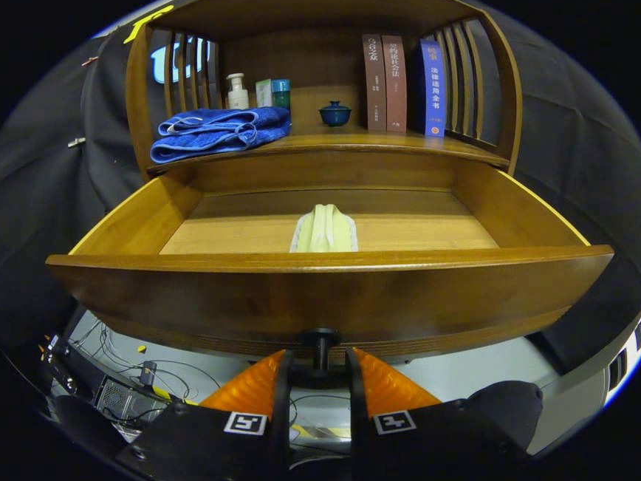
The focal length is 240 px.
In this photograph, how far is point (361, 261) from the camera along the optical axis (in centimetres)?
10.4

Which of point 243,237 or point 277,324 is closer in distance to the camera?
point 277,324

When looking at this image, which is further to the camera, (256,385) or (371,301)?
(371,301)

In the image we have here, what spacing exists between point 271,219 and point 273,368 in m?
0.274

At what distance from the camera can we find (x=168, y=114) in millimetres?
306

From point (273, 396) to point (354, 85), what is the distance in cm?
65.7

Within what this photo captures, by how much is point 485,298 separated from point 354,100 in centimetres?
58.5

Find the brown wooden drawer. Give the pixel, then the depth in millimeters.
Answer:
(327,293), 111 millimeters

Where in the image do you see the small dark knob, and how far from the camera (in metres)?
[320,343], 0.123 metres

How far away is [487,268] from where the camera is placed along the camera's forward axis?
0.097 meters

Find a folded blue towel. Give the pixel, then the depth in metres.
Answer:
(219,130), 0.265 metres

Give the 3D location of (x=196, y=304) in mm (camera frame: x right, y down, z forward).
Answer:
(-72, 41, 122)

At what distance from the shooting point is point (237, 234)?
12.84 inches

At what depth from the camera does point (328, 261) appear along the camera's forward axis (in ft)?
0.350

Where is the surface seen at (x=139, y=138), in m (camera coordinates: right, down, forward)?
(-0.268, -0.181, 0.251)

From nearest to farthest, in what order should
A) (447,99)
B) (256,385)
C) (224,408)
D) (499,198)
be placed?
(224,408)
(256,385)
(499,198)
(447,99)

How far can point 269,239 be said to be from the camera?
1.021ft

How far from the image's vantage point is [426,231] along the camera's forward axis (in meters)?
0.311

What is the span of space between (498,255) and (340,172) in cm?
34.3

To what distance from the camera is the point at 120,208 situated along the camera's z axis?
0.209 meters

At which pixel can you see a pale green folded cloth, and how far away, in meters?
(324, 230), 0.244 meters
